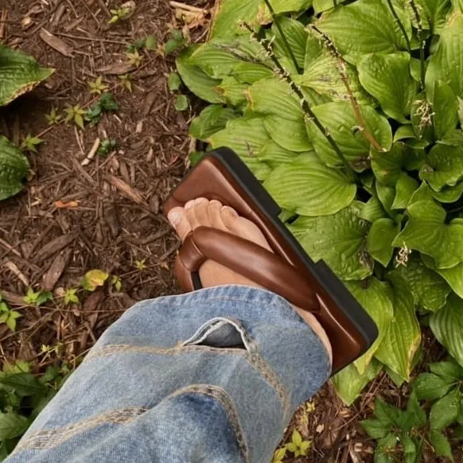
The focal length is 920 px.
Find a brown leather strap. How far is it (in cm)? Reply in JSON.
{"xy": [245, 265], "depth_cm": 91.3}
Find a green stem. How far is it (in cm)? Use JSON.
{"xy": [301, 97], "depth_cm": 101.0}
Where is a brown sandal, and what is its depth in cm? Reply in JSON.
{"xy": [266, 262], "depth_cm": 90.6}
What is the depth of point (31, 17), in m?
1.301
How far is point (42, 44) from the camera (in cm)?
129.7
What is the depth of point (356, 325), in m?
0.935
